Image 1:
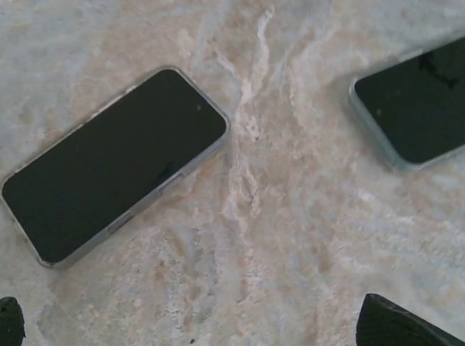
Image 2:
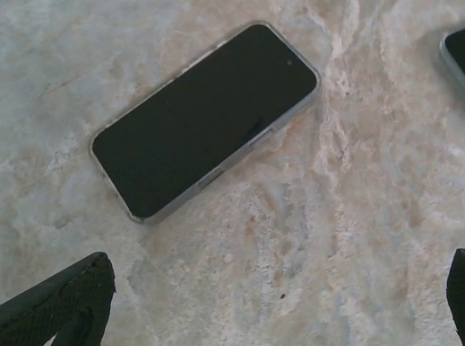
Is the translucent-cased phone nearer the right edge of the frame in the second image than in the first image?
Yes
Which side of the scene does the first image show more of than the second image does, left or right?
Right
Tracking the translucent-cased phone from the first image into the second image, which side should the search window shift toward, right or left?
Right
